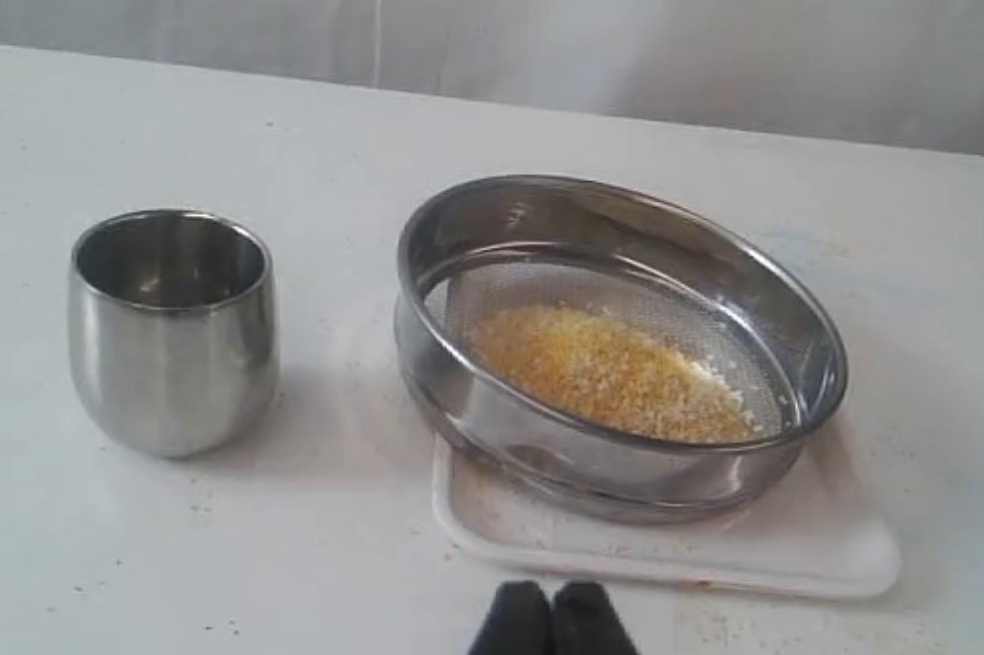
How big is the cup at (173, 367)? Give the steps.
True size ~ 9.5 cm
Edge pixels: (166, 212), (178, 458)
Size in pixels = sqrt((178 - 166)**2 + (458 - 212)**2) = 246 px
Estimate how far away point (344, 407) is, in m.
0.421
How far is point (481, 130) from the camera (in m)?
0.676
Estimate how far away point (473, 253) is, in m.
0.492
